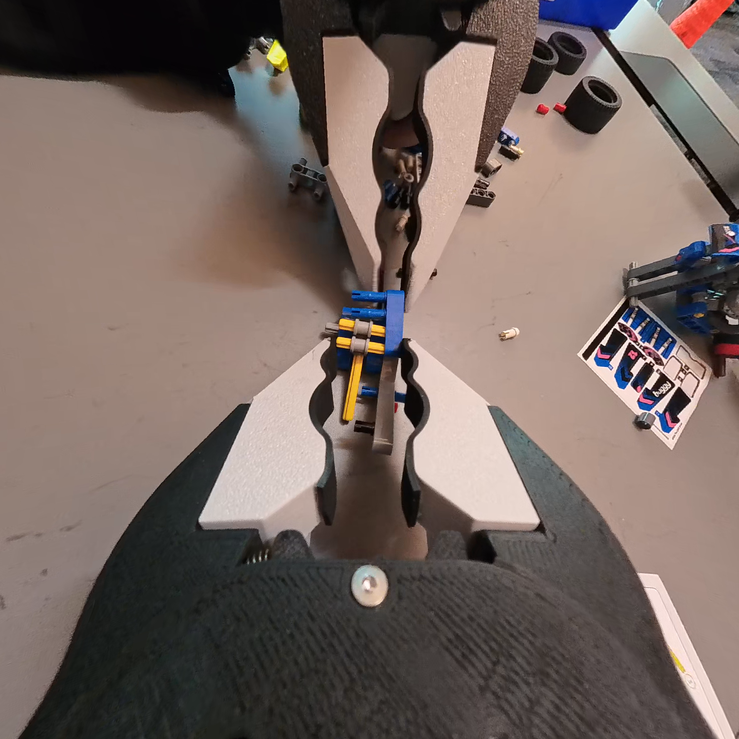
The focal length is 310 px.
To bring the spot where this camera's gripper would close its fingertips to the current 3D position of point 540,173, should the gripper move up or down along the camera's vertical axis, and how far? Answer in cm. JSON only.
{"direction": "up", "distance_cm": 14.8}

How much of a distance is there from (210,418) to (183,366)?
1.12 inches

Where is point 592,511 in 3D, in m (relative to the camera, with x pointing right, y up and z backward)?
(0.047, -0.030, -0.065)

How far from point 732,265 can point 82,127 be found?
1.250 ft

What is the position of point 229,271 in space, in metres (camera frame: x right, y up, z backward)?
(-0.074, 0.052, -0.165)

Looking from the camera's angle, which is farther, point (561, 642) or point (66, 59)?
point (66, 59)

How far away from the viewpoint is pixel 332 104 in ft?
0.393

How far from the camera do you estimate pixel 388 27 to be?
0.121 metres

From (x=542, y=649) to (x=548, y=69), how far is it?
408 mm

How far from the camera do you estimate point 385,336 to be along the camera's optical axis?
0.471 feet

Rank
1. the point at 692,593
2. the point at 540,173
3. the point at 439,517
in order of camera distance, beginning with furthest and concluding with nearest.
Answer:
the point at 540,173
the point at 692,593
the point at 439,517

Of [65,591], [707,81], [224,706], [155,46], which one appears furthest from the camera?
[707,81]

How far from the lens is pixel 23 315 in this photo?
135 millimetres

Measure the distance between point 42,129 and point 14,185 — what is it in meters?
0.041

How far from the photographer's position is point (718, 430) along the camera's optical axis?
8.06 inches

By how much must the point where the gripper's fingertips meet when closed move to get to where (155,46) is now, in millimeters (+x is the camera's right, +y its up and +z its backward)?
(-128, 179, -33)

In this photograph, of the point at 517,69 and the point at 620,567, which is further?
the point at 517,69

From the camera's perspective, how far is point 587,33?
1.212ft

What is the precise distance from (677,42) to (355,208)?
2.114ft

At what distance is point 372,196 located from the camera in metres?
0.131

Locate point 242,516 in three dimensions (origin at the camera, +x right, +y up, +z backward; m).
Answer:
(-0.026, -0.030, -0.063)

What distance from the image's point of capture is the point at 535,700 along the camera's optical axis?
3.9 centimetres

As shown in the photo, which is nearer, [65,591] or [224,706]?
[224,706]

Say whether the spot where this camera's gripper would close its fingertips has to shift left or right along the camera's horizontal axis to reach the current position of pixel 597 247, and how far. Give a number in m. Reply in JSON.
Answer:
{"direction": "right", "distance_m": 0.177}

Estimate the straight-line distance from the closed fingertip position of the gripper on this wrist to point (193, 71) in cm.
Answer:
22.3

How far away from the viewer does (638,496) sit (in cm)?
17.4

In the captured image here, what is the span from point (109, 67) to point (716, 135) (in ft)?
1.928
